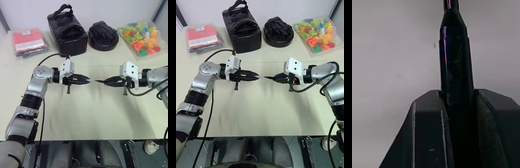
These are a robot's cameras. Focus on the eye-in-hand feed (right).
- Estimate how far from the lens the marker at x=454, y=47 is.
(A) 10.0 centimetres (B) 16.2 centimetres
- (A) 10.0 centimetres
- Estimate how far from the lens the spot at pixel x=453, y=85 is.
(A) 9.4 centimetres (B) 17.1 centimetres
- (A) 9.4 centimetres
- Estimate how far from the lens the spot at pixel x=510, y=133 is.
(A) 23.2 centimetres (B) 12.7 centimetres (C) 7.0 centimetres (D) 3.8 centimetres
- (C) 7.0 centimetres
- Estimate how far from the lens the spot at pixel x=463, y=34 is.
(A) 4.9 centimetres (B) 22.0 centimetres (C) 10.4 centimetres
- (C) 10.4 centimetres
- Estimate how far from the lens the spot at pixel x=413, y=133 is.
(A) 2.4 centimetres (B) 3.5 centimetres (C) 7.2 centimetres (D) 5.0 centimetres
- (C) 7.2 centimetres
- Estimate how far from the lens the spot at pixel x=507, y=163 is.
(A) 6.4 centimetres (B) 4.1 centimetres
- (A) 6.4 centimetres
